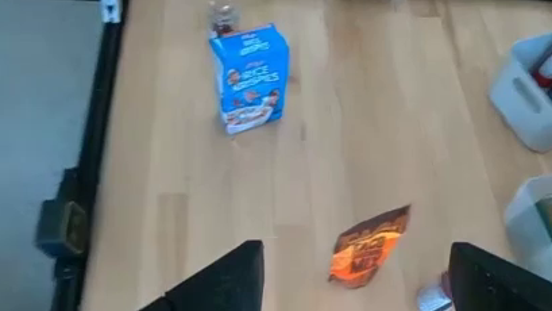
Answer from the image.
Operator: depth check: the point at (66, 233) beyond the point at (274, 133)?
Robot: Nope.
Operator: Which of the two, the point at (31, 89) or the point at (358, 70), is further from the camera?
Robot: The point at (31, 89).
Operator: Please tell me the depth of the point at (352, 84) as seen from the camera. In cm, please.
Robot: 61.3 centimetres.
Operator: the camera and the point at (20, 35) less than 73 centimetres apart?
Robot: Nope.
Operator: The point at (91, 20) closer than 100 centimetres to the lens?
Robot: Nope.
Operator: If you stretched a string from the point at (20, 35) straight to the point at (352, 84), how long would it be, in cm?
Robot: 155.6 centimetres.
